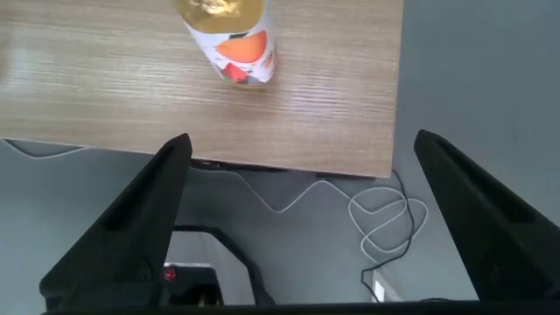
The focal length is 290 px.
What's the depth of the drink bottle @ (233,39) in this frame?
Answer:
about 20.2 cm
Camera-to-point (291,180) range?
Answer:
about 97.9 cm
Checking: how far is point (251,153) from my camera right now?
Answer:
about 30.3 cm
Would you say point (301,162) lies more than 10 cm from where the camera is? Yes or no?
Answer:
yes
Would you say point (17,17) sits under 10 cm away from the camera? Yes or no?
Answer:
no
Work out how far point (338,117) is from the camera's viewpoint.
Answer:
about 30.7 cm
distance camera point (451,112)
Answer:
about 100.1 cm
